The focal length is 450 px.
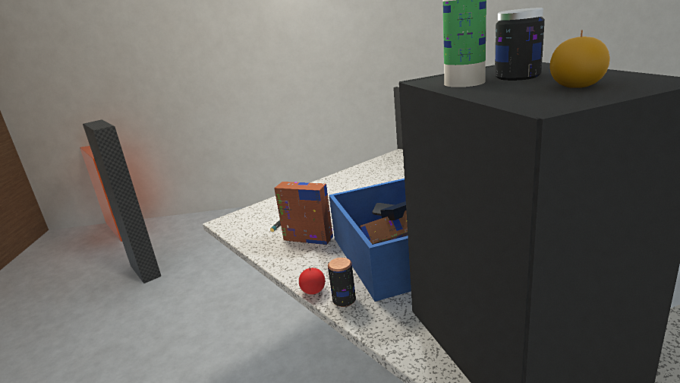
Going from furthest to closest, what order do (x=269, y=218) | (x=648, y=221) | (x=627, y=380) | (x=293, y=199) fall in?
1. (x=269, y=218)
2. (x=293, y=199)
3. (x=627, y=380)
4. (x=648, y=221)

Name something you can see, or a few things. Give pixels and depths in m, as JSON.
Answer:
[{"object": "can", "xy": [341, 282], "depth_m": 1.195}, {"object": "box", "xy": [304, 212], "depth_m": 1.537}, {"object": "jar", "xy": [519, 44], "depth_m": 0.803}]

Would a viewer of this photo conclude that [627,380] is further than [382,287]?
No

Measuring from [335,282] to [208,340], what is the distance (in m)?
1.461

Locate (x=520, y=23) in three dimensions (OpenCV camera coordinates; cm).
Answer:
(31.7, -29.6, 79.0)

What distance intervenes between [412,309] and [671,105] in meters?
0.741

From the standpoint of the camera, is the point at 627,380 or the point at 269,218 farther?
the point at 269,218

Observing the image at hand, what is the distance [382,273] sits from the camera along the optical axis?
1.211 m

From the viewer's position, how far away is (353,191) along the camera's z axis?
1537 millimetres

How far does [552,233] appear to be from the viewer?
66.0 cm

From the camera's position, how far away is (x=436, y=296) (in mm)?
1017

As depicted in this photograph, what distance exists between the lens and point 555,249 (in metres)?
0.673

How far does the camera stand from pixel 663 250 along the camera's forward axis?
76.1 cm

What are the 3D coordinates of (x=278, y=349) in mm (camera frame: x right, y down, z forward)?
(-310, 789, 2250)

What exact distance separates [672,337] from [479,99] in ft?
2.469

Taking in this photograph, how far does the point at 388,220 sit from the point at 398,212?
0.134 feet

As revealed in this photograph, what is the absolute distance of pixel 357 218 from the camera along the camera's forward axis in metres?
1.579

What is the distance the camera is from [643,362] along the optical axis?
85.8cm
